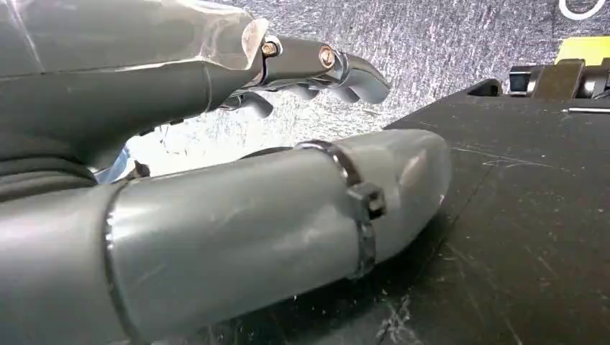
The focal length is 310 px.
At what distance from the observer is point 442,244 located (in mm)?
59

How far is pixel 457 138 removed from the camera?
0.099m

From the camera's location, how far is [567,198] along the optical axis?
0.062 metres

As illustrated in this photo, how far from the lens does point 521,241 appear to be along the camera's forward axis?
0.055 meters

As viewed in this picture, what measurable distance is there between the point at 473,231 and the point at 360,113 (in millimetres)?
723

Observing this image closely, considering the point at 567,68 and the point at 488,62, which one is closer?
the point at 567,68

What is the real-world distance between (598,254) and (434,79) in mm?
673

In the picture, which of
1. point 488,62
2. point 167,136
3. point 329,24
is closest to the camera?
point 488,62

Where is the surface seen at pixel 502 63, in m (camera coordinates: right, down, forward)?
(0.363, -0.203, 0.566)

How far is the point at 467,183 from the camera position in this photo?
7.4cm

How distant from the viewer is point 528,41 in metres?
0.537

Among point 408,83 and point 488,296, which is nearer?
point 488,296

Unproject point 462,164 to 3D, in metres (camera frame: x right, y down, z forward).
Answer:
(0.042, -0.003, 0.083)

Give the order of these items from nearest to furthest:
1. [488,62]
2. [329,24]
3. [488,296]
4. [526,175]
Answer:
[488,296], [526,175], [488,62], [329,24]

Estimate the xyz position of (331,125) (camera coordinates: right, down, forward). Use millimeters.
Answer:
(73, -127, 808)

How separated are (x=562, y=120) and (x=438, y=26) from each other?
644 mm

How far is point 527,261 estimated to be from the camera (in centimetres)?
5.1

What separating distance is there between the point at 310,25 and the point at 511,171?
0.876 m

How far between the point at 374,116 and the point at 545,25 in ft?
1.122

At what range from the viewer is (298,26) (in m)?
0.874

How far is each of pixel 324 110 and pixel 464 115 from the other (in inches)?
28.23

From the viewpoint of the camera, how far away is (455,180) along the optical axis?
7.7cm

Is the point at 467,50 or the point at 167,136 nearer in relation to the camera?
the point at 467,50
